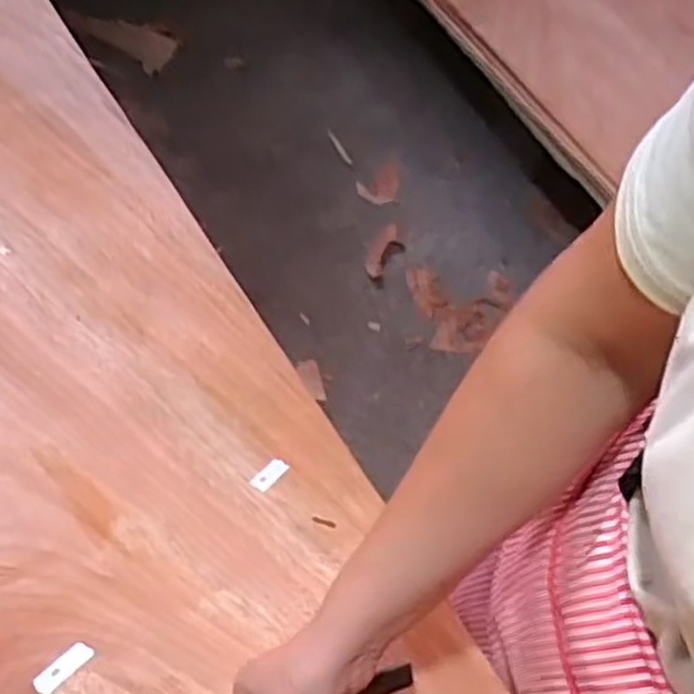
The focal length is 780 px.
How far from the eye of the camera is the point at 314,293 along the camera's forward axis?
1.723 metres

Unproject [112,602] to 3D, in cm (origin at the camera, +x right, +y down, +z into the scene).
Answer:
(-16.0, 17.3, 50.1)

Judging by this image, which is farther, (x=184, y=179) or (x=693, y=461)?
(x=184, y=179)

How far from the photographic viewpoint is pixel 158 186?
791 mm

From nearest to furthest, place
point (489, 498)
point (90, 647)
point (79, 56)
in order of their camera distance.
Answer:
1. point (489, 498)
2. point (90, 647)
3. point (79, 56)

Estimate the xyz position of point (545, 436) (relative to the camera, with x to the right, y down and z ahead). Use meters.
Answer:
(0.095, 0.045, 0.387)

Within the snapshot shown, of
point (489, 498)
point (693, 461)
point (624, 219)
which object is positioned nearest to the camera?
point (693, 461)

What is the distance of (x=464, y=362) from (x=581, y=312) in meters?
1.295

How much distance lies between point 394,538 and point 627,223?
0.186 m

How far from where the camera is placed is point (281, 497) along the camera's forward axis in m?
0.583

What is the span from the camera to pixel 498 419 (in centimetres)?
38.3

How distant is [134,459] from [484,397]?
12.17 inches

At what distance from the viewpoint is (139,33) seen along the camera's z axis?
2291mm

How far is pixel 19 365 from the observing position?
62.4 cm

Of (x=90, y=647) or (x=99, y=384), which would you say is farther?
(x=99, y=384)

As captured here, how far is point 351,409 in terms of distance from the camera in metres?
1.538

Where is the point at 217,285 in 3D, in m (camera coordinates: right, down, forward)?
(-0.119, -0.053, 0.716)

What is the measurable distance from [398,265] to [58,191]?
3.554 ft

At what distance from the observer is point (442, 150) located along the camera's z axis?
202.1 centimetres

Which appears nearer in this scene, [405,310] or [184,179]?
[405,310]

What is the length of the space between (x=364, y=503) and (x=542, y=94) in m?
1.297

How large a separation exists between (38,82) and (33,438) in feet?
1.493

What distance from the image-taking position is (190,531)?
1.800 ft
